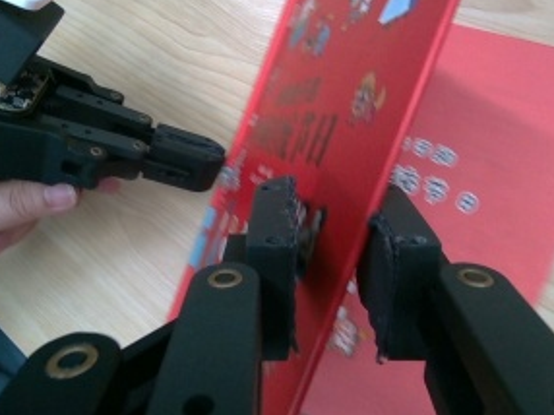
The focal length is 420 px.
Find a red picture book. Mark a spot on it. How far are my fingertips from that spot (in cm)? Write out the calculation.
Where the fingertips would meet: pixel (322, 210), depth ≈ 11.2 cm
Red picture book: pixel (345, 128), depth ≈ 10.7 cm
Forward = object depth − fingertip depth = 10.7 − 11.2 = -0.5 cm
Right of the fingertips ≈ 0.5 cm
Down from the fingertips ≈ -2.1 cm
Distance = √(forward² + right² + down²) = √((-0.5)² + 0.5² + (-2.1)²) = 2.2 cm
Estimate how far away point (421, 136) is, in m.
0.20
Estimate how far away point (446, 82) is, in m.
0.20
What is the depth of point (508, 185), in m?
0.19
